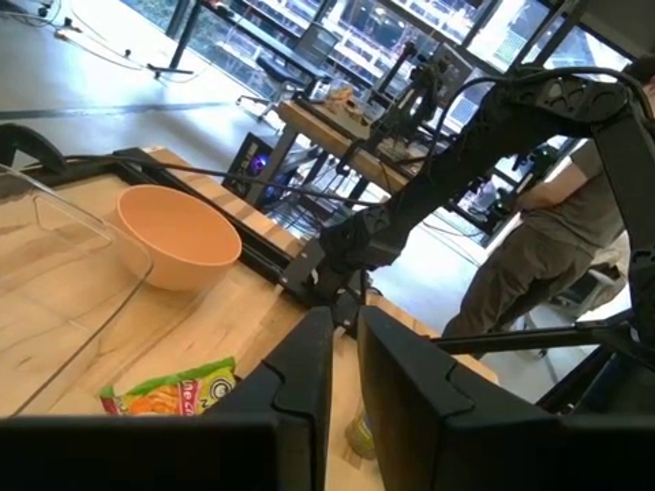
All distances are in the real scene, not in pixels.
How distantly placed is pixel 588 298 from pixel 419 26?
2612 millimetres

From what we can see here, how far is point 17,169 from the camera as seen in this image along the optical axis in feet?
1.78

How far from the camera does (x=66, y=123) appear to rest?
98.10 inches

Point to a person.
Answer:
(580, 233)

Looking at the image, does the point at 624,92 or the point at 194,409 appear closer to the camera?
the point at 194,409

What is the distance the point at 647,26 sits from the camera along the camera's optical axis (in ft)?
12.65

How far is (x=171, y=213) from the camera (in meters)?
0.56

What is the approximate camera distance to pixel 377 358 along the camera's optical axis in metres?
0.09

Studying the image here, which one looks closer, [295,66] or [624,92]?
[624,92]

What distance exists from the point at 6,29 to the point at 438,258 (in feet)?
12.52

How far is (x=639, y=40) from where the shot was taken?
389.4cm

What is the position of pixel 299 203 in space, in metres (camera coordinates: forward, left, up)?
(2.866, 0.184, 0.268)

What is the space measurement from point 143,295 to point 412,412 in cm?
47.4

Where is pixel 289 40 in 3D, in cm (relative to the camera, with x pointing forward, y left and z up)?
(420.1, 36.0, 195.0)

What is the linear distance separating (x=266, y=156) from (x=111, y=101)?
144.5 centimetres

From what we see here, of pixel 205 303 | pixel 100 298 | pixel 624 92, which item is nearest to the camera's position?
pixel 624 92

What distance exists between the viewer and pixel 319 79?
4.09 meters

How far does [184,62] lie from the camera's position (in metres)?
4.50
